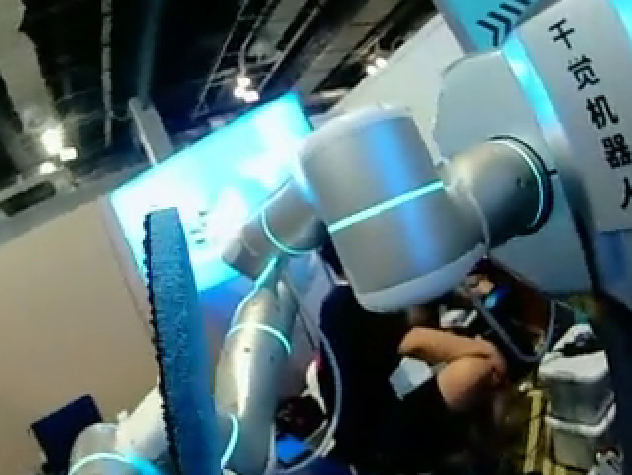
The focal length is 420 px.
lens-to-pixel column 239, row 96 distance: 7.97 m
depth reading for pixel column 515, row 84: 0.46 m
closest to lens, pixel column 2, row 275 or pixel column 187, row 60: Pixel column 2, row 275
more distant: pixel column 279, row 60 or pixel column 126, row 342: Pixel column 279, row 60
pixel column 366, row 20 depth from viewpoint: 7.30 m
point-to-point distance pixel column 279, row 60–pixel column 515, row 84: 7.92 m
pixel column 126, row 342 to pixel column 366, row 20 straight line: 7.39 m
